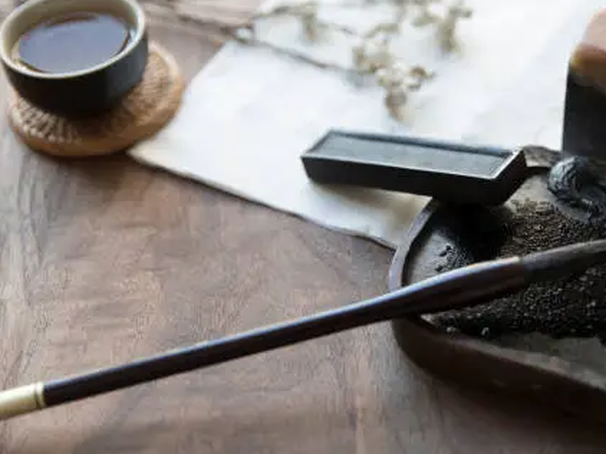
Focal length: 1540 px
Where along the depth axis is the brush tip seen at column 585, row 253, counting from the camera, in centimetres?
Around 62.0 cm
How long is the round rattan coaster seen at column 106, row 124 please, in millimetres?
Around 79 mm
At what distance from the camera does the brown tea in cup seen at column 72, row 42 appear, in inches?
Around 28.7 in
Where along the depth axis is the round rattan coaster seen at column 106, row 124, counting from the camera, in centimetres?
Around 73.7 cm
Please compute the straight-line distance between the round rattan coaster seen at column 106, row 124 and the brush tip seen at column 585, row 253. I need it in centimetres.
Around 25.1 cm
